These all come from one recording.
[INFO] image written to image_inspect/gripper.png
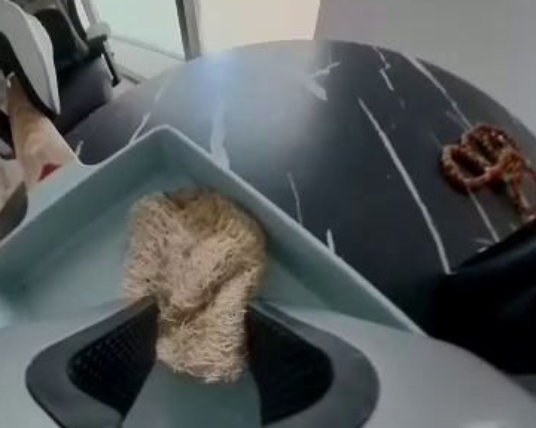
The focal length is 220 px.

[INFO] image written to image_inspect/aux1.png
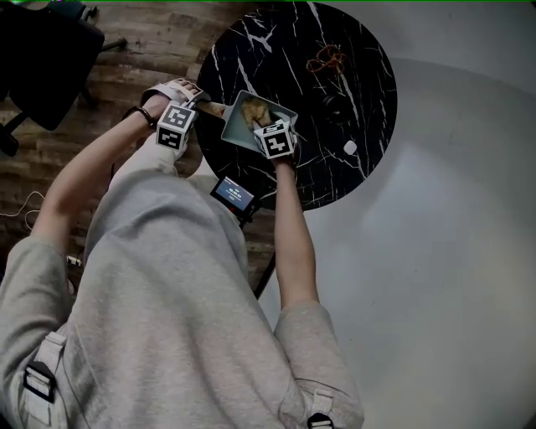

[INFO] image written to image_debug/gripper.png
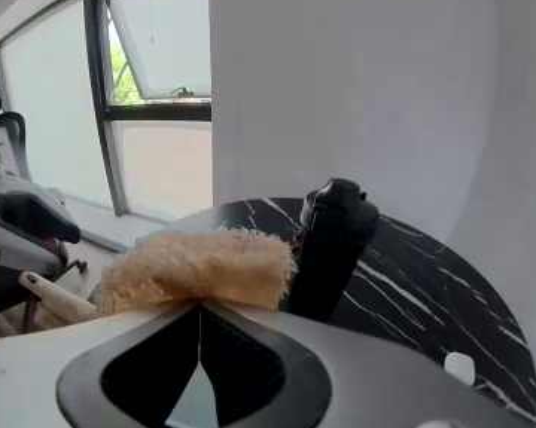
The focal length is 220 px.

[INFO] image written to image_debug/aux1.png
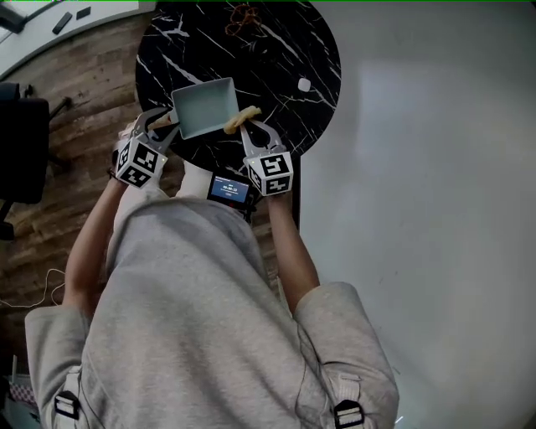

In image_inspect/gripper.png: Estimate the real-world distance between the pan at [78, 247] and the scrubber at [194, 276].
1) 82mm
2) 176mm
1
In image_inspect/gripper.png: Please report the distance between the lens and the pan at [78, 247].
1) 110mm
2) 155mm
1
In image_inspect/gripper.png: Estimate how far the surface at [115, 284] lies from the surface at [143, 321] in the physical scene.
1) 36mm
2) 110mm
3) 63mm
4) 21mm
1
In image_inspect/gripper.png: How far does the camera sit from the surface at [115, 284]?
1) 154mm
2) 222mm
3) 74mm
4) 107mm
4
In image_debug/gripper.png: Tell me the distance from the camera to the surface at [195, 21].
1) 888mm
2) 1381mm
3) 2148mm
1
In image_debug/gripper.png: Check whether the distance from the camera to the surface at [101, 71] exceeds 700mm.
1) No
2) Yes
2
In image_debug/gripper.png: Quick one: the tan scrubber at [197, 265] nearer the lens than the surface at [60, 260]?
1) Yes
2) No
1
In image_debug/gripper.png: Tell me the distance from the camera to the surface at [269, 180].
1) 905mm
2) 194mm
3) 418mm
1
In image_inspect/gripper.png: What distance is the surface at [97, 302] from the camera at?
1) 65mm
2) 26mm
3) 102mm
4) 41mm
3
